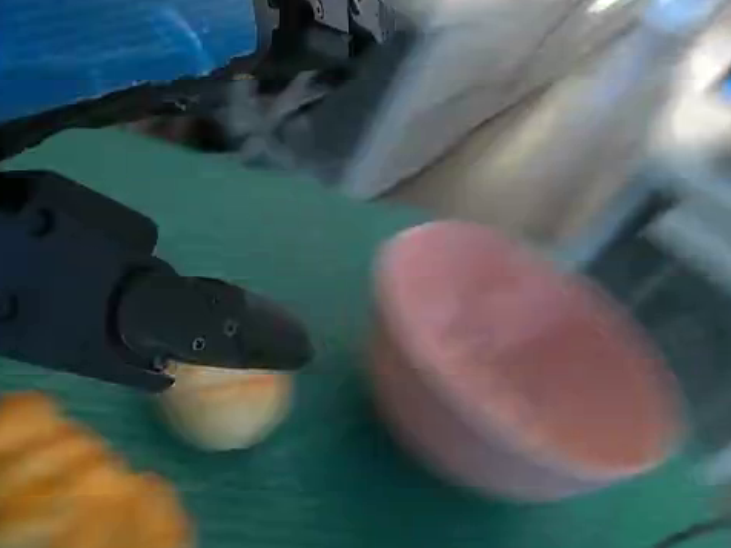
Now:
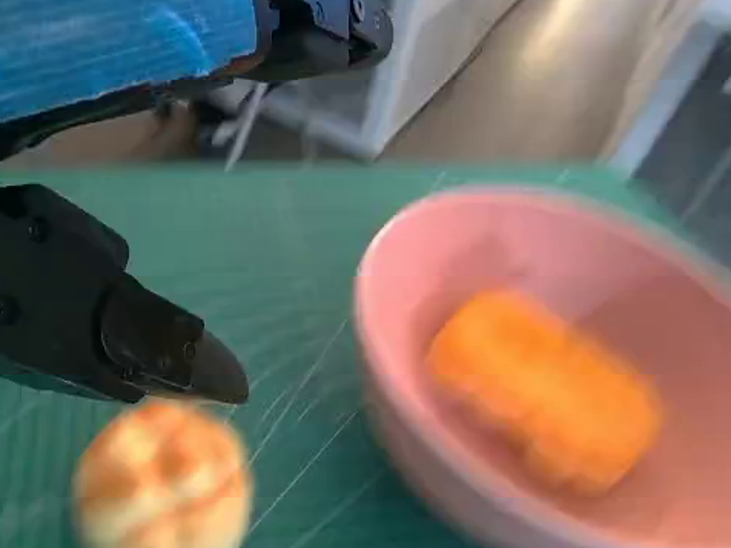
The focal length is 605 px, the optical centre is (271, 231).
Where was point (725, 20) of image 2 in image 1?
[659, 180]
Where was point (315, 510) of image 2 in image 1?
[314, 425]
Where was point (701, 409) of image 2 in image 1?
[599, 408]
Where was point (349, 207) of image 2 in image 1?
[356, 228]
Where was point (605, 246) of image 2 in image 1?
[554, 288]
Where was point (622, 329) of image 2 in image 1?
[554, 349]
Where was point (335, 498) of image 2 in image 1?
[329, 421]
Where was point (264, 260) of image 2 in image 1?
[290, 246]
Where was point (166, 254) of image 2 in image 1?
[216, 221]
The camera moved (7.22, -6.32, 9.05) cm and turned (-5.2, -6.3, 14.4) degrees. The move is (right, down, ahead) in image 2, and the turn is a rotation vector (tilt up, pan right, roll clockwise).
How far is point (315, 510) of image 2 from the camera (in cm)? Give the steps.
Same point in image 1: (314, 425)
Lens distortion: small
With the camera's turn undone = (314, 425) rotated by (5.2, 6.3, -14.4) degrees = (419, 345)
Disparity in y = 345 - 510 = -165 px
Pixels from centre = 345 - 231 = 114 px
Depth = (focal length * move down - pixels from centre * move ahead) / disparity = (605 * (-6.32) - 114 * 9.05) / (-165) = (-3823.6 - 1031.7) / (-165) = -4855.3 / (-165) = 29.4 cm
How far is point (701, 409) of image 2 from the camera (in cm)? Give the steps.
Same point in image 1: (599, 408)
Lens distortion: small
With the camera's turn undone = (599, 408) rotated by (5.2, 6.3, -14.4) degrees = (714, 261)
Disparity in y = 261 - 409 = -148 px
Pixels from centre = 261 - 231 = 30 px
Depth = (focal length * move down - pixels from centre * move ahead) / disparity = (605 * (-6.32) - 30 * 9.05) / (-148) = (-3823.6 - 271.5) / (-148) = -4095.1 / (-148) = 27.7 cm
